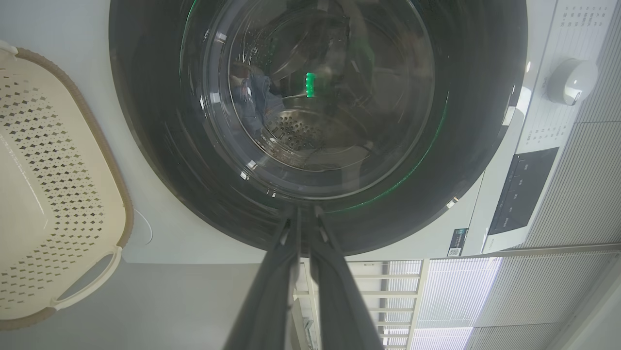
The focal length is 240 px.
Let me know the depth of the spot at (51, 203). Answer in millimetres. 371 millimetres
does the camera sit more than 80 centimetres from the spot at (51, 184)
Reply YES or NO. NO
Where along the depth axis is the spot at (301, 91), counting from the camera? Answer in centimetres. 36.3 centimetres
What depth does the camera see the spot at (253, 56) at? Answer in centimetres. 34.4 centimetres
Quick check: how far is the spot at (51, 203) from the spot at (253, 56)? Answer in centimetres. 41.1 centimetres
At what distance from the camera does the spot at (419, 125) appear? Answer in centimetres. 32.9 centimetres
